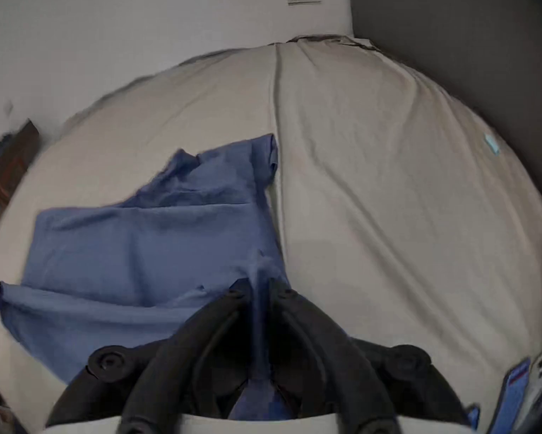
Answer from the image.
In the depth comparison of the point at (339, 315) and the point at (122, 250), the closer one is the point at (339, 315).
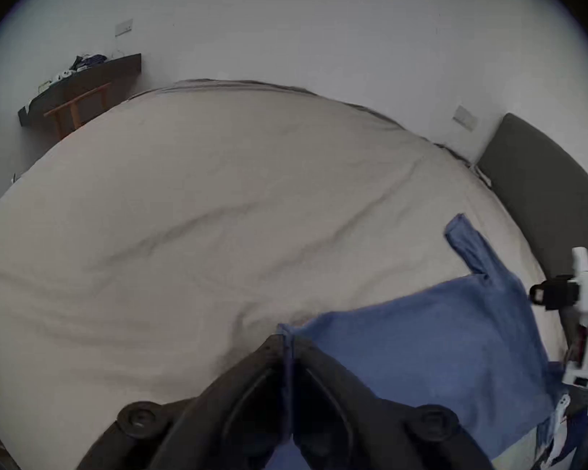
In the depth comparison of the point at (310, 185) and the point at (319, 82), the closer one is the point at (310, 185).
